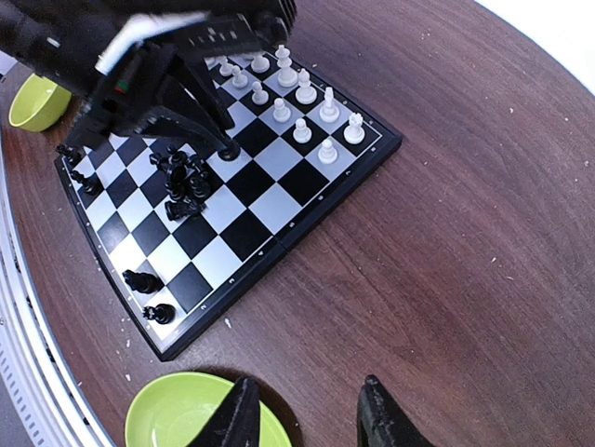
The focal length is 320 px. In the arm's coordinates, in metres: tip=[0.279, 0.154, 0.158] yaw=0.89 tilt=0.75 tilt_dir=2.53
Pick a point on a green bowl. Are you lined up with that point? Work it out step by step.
Green bowl: pixel (172, 409)
Going straight down, the gripper lands at: (320, 353)
Offset right in the image ≈ -0.125 m
Offset up in the image ≈ -0.055 m
Image right, in the arm's axes = (cos(yaw), sin(yaw)) = (cos(0.89), sin(0.89)) = (0.629, 0.777)
Image up, in the arm's axes = (-sin(yaw), cos(yaw)) = (-0.777, 0.629)
Move = offset right × image right + offset up × image up = -0.125 × (0.629, 0.777) + (-0.055) × (-0.777, 0.629) = (-0.036, -0.132) m
Target = tip + move = (0.279, 0.154) + (-0.036, -0.132) = (0.243, 0.022) m
Distance to move = √((-0.036)² + (-0.132)²) = 0.137 m
Lined up (within 0.02 m)? 0.137 ≥ 0.02, so no
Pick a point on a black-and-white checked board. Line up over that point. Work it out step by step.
Black-and-white checked board: pixel (273, 193)
Going straight down, the gripper lands at: (320, 353)
Offset right in the image ≈ -0.033 m
Offset up in the image ≈ 0.128 m
Image right, in the arm's axes = (cos(yaw), sin(yaw)) = (cos(0.89), sin(0.89)) = (0.629, 0.777)
Image up, in the arm's axes = (-sin(yaw), cos(yaw)) = (-0.777, 0.629)
Move = offset right × image right + offset up × image up = -0.033 × (0.629, 0.777) + 0.128 × (-0.777, 0.629) = (-0.120, 0.055) m
Target = tip + move = (0.279, 0.154) + (-0.120, 0.055) = (0.159, 0.209) m
Distance to move = √((-0.120)² + 0.055²) = 0.132 m
Lined up to begin with (within 0.02 m)? 0.132 ≥ 0.02, so no
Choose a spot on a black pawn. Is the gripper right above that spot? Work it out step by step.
Black pawn: pixel (145, 283)
Going straight down, the gripper lands at: (320, 353)
Offset right in the image ≈ -0.140 m
Offset up in the image ≈ 0.052 m
Image right, in the arm's axes = (cos(yaw), sin(yaw)) = (cos(0.89), sin(0.89)) = (0.629, 0.777)
Image up, in the arm's axes = (-sin(yaw), cos(yaw)) = (-0.777, 0.629)
Move = offset right × image right + offset up × image up = -0.140 × (0.629, 0.777) + 0.052 × (-0.777, 0.629) = (-0.128, -0.076) m
Target = tip + move = (0.279, 0.154) + (-0.128, -0.076) = (0.151, 0.078) m
Distance to move = √((-0.128)² + (-0.076)²) = 0.149 m
Lined up (within 0.02 m)? 0.149 ≥ 0.02, so no
